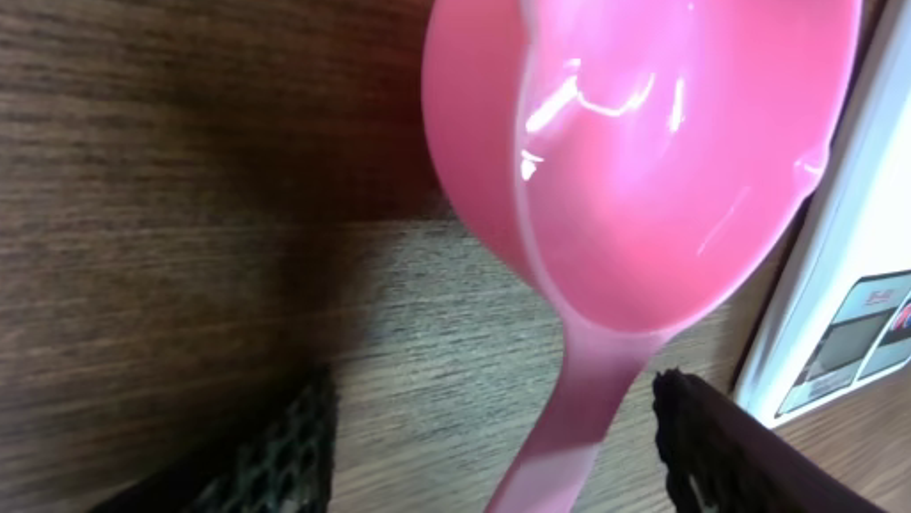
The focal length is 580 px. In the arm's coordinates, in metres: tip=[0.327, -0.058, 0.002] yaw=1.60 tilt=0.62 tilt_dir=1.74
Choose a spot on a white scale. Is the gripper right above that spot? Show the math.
White scale: pixel (910, 205)
Spot straight below the gripper: (501, 398)
Error right in the picture ≈ 0.152 m
Error up in the picture ≈ 0.000 m
Picture right, in the arm's axes = (cos(yaw), sin(yaw)) = (cos(1.60), sin(1.60)) = (-0.029, 1.000)
Picture up, in the arm's axes = (-sin(yaw), cos(yaw)) = (-1.000, -0.029)
Move = error right × picture right + error up × picture up = 0.152 × (-0.029, 1.000) + 0.000 × (-1.000, -0.029) = (-0.004, 0.152) m
Goal = tip + move = (0.327, -0.058) + (-0.004, 0.152) = (0.323, 0.094) m
Length of the move = √((-0.004)² + 0.152²) = 0.152 m
Lined up (within 0.02 m)? 0.152 ≥ 0.02, so no
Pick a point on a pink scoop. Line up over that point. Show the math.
Pink scoop: pixel (641, 34)
Spot straight below the gripper: (501, 398)
Error right in the picture ≈ 0.037 m
Error up in the picture ≈ 0.055 m
Picture right, in the arm's axes = (cos(yaw), sin(yaw)) = (cos(1.60), sin(1.60)) = (-0.029, 1.000)
Picture up, in the arm's axes = (-sin(yaw), cos(yaw)) = (-1.000, -0.029)
Move = error right × picture right + error up × picture up = 0.037 × (-0.029, 1.000) + 0.055 × (-1.000, -0.029) = (-0.056, 0.035) m
Goal = tip + move = (0.327, -0.058) + (-0.056, 0.035) = (0.271, -0.023) m
Length of the move = √((-0.056)² + 0.035²) = 0.066 m
Already lined up (within 0.02 m)? 0.066 ≥ 0.02, so no
